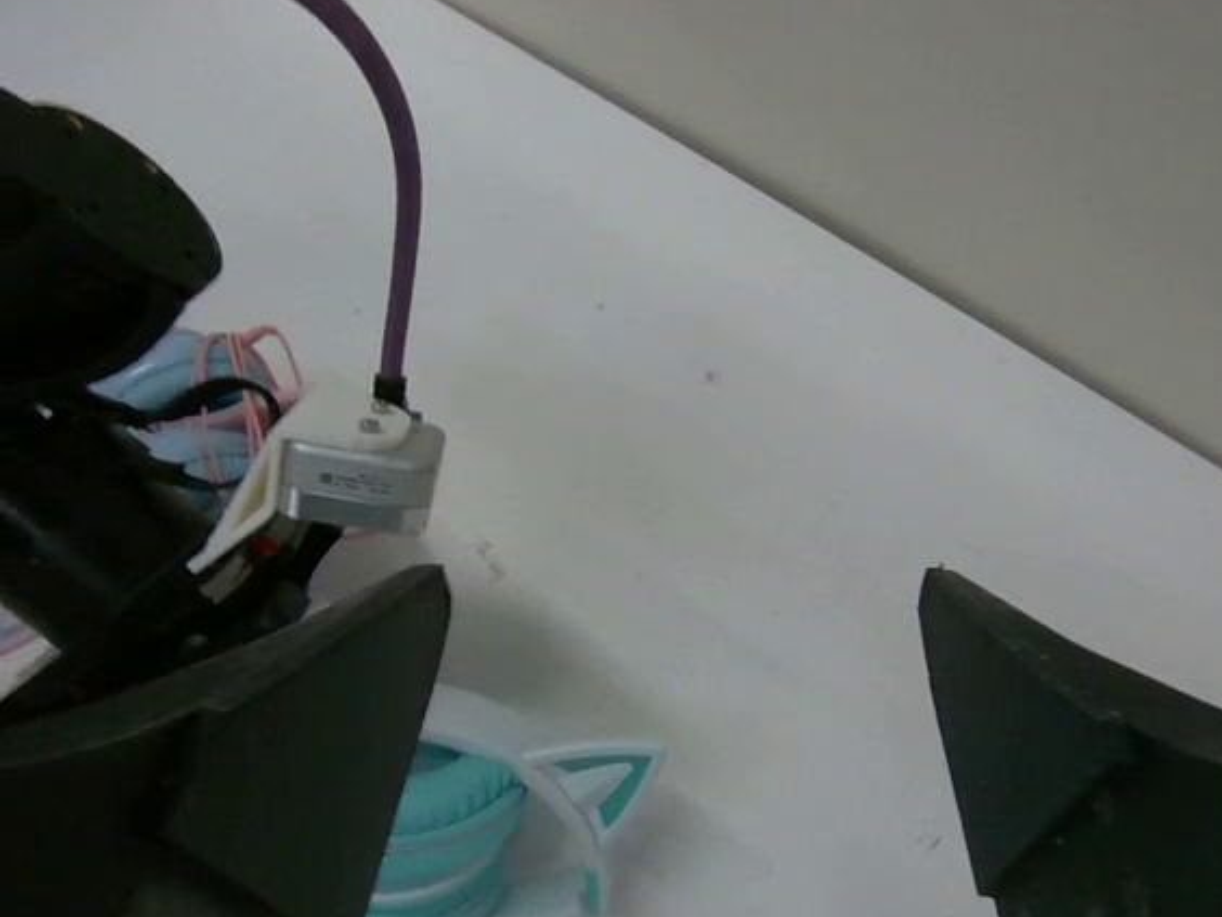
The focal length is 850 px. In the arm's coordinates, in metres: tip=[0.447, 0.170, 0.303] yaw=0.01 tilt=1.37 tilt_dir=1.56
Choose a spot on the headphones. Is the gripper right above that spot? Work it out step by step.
Headphones: at (445, 898)
Going straight down, the gripper lands at: (637, 777)
Error right in the picture ≈ -0.068 m
Error up in the picture ≈ -0.042 m
Picture right, in the arm's axes = (cos(yaw), sin(yaw)) = (cos(0.01), sin(0.01)) = (1.000, 0.010)
Picture up, in the arm's axes = (-sin(yaw), cos(yaw)) = (-0.010, 1.000)
Move = error right × picture right + error up × picture up = -0.068 × (1.000, 0.010) + (-0.042) × (-0.010, 1.000) = (-0.068, -0.043) m
New position = tip + move = (0.447, 0.170) + (-0.068, -0.043) = (0.379, 0.127) m
Length of the move = √((-0.068)² + (-0.043)²) = 0.080 m
Lined up (within 0.02 m)? 0.080 ≥ 0.02, so no
